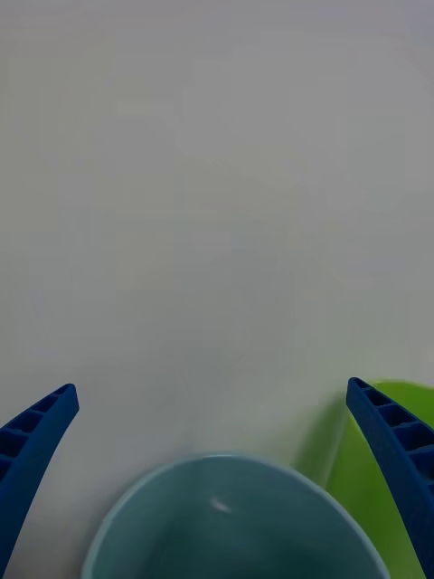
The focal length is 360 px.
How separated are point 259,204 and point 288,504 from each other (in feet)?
0.695

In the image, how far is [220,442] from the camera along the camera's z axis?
0.286m

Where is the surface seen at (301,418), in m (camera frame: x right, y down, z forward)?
(0.083, 0.122, 0.340)

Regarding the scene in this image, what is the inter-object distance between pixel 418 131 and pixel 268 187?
6.13 inches

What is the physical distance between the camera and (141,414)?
0.766ft

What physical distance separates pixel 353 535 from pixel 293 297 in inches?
6.29

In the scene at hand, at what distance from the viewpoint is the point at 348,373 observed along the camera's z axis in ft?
1.189

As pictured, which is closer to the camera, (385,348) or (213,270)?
(213,270)

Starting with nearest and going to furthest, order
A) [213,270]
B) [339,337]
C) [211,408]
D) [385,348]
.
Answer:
[213,270]
[211,408]
[339,337]
[385,348]

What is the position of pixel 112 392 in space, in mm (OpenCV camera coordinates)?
(-62, 61, 214)

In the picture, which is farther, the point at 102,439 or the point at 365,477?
the point at 365,477

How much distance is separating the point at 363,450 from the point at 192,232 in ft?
0.783

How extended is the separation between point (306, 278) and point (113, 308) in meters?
0.149

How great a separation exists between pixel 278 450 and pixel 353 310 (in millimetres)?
149

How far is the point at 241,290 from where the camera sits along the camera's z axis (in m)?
0.240

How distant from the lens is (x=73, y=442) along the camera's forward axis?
0.213 m

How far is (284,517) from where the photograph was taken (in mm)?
254

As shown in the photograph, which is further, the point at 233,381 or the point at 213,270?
the point at 233,381

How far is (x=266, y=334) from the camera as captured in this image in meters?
0.271

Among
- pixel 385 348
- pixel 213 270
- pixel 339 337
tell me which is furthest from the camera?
pixel 385 348

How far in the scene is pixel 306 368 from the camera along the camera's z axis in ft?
1.050

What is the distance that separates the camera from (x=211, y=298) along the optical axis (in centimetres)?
22.8

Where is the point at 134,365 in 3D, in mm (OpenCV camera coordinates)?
(-49, 45, 215)
